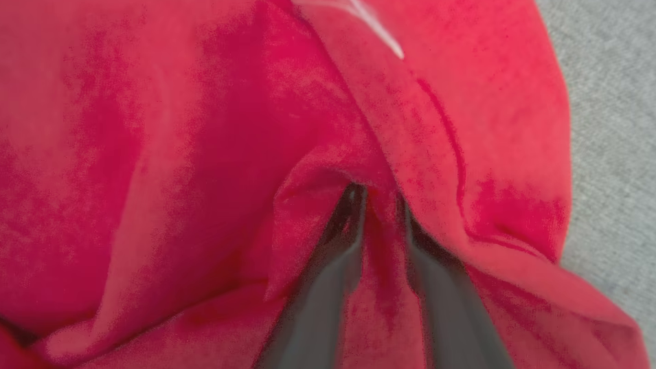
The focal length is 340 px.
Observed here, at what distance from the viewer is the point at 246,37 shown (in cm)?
7.5

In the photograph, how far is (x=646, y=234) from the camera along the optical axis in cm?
8.5

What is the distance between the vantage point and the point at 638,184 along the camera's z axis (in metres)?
0.08

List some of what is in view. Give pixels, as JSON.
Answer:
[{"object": "garment", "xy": [137, 120]}]

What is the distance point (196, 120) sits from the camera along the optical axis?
81mm

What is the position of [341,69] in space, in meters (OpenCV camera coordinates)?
(0.003, -0.026, 0.074)

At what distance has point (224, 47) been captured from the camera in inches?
2.99

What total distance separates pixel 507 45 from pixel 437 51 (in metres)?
0.02

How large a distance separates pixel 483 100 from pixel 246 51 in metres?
0.06

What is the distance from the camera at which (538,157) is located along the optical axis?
0.08 metres

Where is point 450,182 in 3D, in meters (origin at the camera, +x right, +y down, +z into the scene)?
(0.030, 0.000, 0.079)

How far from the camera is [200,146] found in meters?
0.08

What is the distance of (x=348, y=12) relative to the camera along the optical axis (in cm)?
7.2
